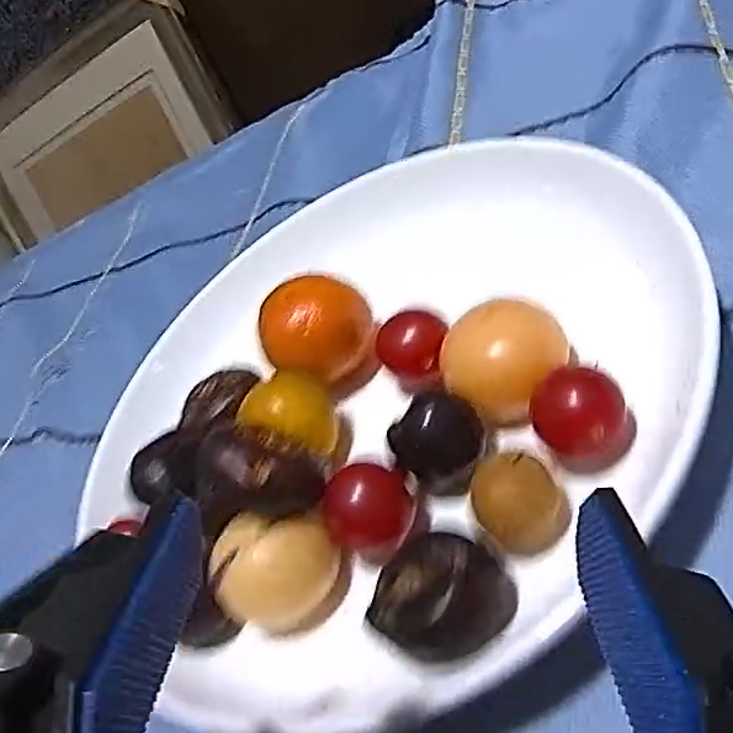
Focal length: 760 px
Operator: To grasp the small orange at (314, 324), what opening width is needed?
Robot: approx. 45mm
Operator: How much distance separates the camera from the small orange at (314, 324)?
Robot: approx. 282mm
